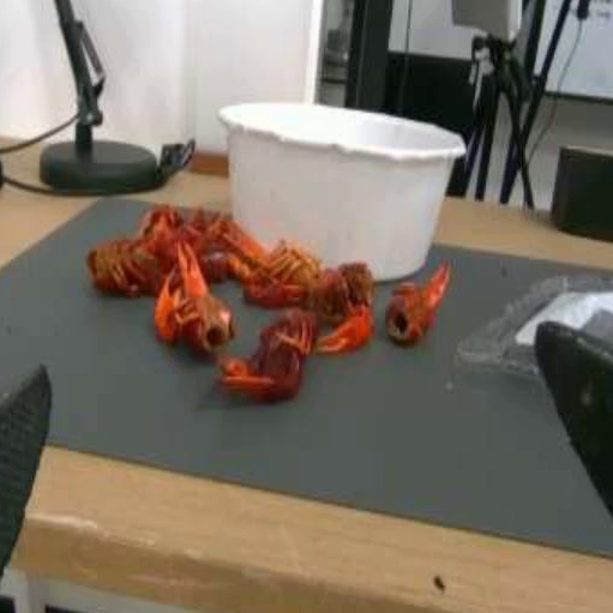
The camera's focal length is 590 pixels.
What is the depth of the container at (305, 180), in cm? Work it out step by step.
True span ~ 18.2 cm
Edges: (229, 164), (439, 209)
Apparent span = sqrt((439 - 229)**2 + (209 - 164)**2) = 215 px
Distance = focal length * true span / apparent span = 590 * 18.2 / 215 = 49.9 cm
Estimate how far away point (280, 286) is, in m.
0.440
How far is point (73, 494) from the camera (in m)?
0.261
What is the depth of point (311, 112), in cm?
64.2
